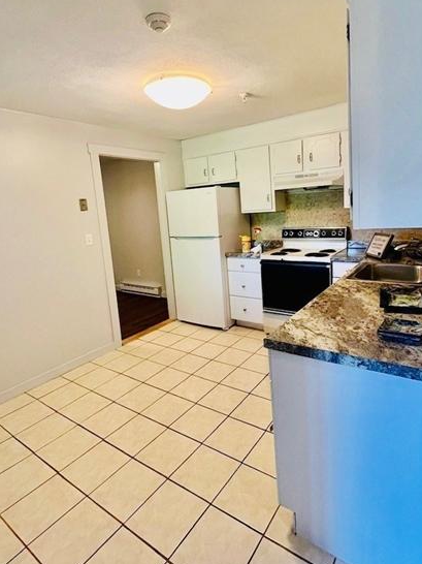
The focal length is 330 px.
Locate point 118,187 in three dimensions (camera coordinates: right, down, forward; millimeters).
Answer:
(-1577, -1656, 5567)

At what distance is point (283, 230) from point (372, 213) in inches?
105

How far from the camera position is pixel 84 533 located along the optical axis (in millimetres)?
1626

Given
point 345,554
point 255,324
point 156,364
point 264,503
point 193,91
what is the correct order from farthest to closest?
point 255,324 → point 156,364 → point 193,91 → point 264,503 → point 345,554

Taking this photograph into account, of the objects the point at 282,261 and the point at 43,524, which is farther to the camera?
the point at 282,261

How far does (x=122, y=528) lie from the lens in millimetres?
1620

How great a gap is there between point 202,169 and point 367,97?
310 centimetres

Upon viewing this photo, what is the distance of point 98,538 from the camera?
1.59 m

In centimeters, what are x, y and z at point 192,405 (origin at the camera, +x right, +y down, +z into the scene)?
(-12, 88, 247)

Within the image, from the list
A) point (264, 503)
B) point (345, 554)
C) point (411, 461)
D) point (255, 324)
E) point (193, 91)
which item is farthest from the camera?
point (255, 324)

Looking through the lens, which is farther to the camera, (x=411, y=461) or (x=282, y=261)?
(x=282, y=261)

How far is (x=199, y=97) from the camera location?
6.81 feet

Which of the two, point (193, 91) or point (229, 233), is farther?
point (229, 233)

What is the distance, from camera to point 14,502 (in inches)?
72.7

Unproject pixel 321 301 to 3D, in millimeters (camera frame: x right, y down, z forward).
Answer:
(571, 88, 1651)

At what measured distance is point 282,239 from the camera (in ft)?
12.4

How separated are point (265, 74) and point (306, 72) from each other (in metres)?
0.29

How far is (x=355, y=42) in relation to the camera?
98 cm

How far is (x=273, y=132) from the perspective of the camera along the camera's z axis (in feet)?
10.8

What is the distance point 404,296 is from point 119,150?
10.1 ft

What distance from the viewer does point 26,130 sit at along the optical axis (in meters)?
2.72

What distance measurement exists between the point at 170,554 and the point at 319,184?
9.53ft

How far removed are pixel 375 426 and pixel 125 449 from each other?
1.56 metres
